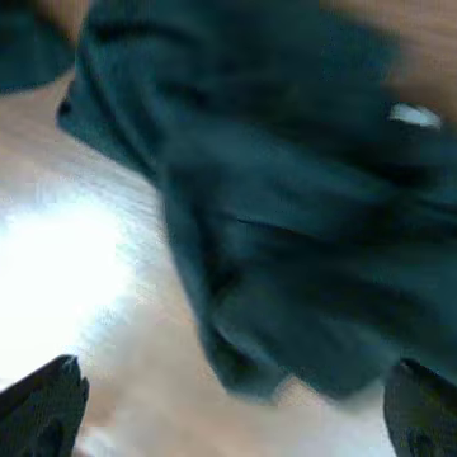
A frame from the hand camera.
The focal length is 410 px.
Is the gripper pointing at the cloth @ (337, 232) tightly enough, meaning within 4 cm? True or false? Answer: False.
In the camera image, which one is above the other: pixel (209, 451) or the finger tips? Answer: In the camera image, the finger tips are above pixel (209, 451).
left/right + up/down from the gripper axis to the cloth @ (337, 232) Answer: You'd move 6.1 cm right and 3.5 cm down.
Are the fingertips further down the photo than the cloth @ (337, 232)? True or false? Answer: True.
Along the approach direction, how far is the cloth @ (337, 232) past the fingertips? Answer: The cloth @ (337, 232) is 15.4 cm ahead.
